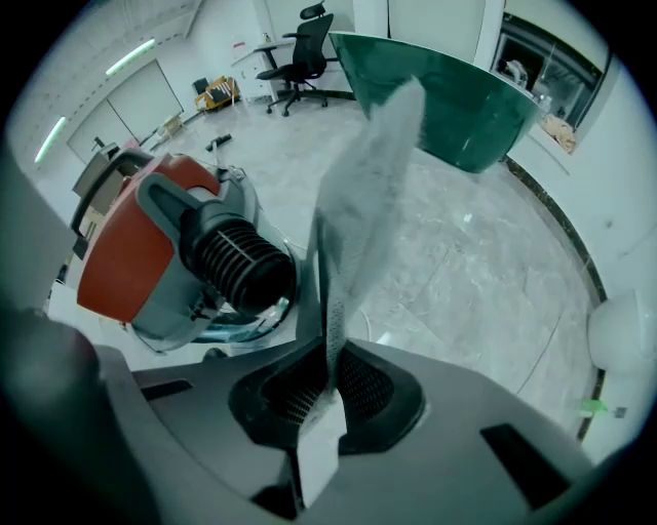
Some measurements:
Measured from the camera, the surface at (309, 155) is 755 mm away.
The range from the camera to the surface at (288, 144) is 841 mm.
The segment joining the surface at (278, 228) and the surface at (433, 192) has a length of 685 mm.
The surface at (252, 175) lies at roughly 742 mm from the camera.
The distance from the surface at (309, 155) to the surface at (299, 175) is 189 mm.
With the surface at (278, 228) set to zero depth, the surface at (299, 175) sits at 110 mm.
